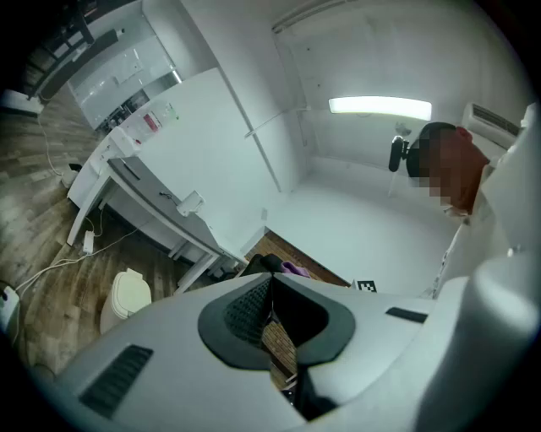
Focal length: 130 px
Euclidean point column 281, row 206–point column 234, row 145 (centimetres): 146
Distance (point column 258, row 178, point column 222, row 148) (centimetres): 76
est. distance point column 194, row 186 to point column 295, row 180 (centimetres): 196
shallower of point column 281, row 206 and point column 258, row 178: point column 258, row 178
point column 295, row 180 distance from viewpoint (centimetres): 270
